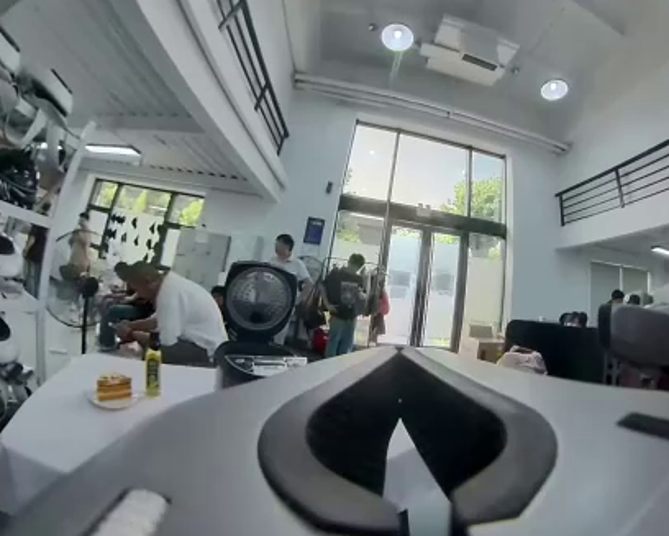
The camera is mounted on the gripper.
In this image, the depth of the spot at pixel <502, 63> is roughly 2.8 m.
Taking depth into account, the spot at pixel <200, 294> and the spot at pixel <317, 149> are 3.7 m apart.
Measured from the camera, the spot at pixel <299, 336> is 4.0 m away.
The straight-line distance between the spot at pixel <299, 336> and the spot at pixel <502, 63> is 5.9 m.
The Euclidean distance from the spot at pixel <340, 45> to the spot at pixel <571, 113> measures 5.6 m.
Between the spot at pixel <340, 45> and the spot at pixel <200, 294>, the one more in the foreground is the spot at pixel <200, 294>.
